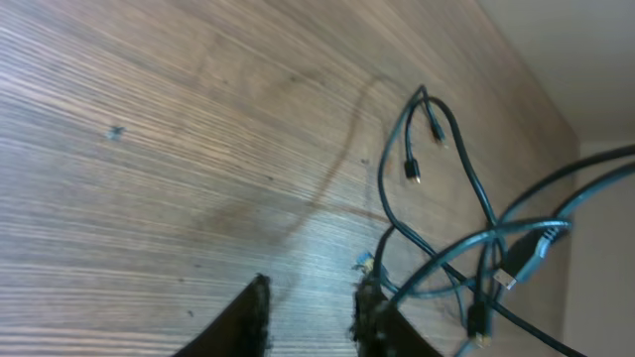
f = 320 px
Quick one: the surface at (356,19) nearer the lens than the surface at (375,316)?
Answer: no
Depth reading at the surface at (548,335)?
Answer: 27.4 inches
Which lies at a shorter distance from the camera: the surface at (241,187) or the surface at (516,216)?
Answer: the surface at (241,187)
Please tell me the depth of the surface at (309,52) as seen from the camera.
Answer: 11.9 inches
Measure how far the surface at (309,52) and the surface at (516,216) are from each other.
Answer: 20.0 inches
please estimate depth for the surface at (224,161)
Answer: 9.9 inches
